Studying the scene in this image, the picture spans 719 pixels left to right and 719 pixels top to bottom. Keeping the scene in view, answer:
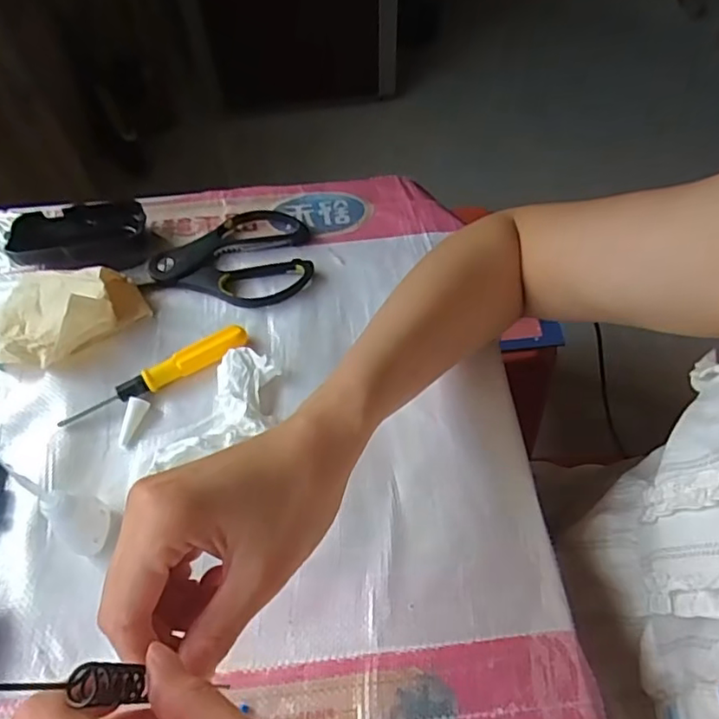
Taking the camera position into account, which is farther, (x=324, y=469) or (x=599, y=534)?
(x=599, y=534)

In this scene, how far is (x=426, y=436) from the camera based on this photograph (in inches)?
16.32

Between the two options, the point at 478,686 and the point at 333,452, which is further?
the point at 478,686

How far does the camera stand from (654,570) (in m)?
0.353

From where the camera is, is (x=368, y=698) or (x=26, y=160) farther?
(x=26, y=160)

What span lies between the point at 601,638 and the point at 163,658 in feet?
1.116

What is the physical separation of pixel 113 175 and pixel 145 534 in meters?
1.755

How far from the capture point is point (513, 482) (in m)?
0.394

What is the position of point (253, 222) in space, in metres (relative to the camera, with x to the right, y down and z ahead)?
(-0.095, -0.123, 0.533)

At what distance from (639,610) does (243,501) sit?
0.288 meters

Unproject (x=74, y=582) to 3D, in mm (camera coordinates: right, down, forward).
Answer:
(-182, 142, 377)

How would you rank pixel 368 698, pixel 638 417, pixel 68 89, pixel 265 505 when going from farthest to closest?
pixel 68 89 > pixel 638 417 > pixel 368 698 > pixel 265 505

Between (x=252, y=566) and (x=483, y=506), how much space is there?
0.642ft

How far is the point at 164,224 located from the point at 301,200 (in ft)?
0.412

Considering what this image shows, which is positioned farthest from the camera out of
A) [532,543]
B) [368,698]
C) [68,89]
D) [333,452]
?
[68,89]

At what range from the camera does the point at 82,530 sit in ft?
1.167

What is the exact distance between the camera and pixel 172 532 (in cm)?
22.6

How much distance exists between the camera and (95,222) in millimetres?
524

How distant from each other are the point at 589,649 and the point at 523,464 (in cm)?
16.2

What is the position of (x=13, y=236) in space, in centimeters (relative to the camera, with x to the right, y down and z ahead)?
(-29.0, -10.3, 50.1)

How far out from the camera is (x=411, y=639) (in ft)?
1.145

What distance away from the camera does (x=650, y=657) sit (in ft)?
1.222

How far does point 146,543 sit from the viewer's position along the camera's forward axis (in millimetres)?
225
